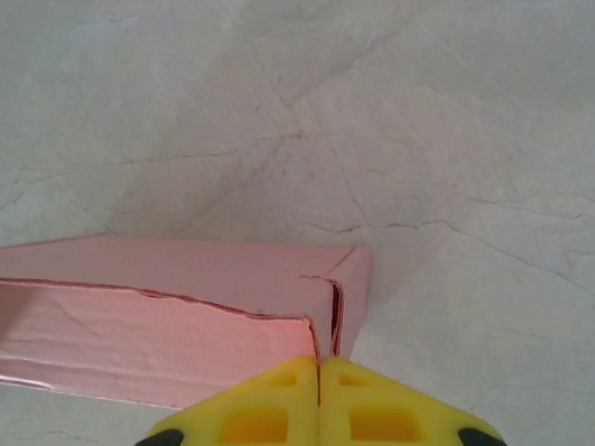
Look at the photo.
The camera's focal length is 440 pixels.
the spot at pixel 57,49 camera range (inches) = 10.1
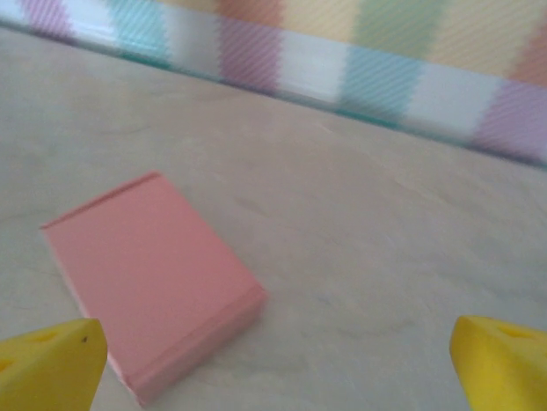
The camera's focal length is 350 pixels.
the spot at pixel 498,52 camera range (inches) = 14.4
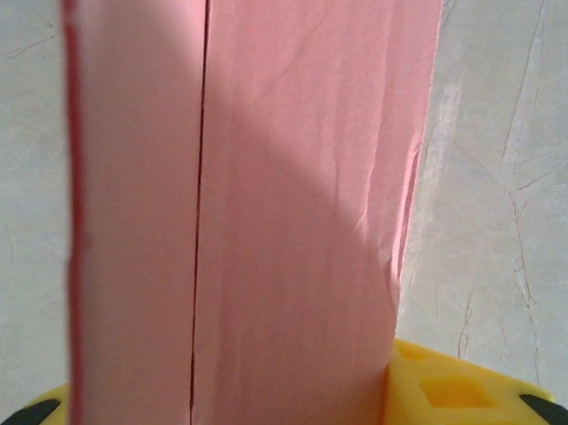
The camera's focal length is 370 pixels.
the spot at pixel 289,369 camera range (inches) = 2.5
